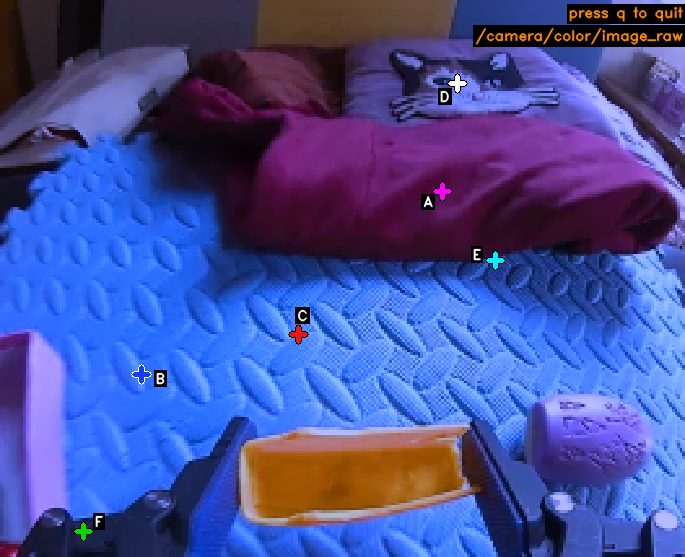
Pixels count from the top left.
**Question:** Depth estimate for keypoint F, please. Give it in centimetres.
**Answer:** 5.9 centimetres

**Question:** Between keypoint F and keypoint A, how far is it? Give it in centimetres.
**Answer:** 21.9 centimetres

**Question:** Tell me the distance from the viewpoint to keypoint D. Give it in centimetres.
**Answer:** 51.4 centimetres

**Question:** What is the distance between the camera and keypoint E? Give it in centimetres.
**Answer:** 22.7 centimetres

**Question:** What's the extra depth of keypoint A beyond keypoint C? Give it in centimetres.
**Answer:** 3.6 centimetres

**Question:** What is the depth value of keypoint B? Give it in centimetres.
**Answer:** 15.2 centimetres

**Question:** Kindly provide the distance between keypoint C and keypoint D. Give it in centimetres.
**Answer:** 50.9 centimetres

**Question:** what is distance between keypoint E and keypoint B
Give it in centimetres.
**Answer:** 20.7 centimetres

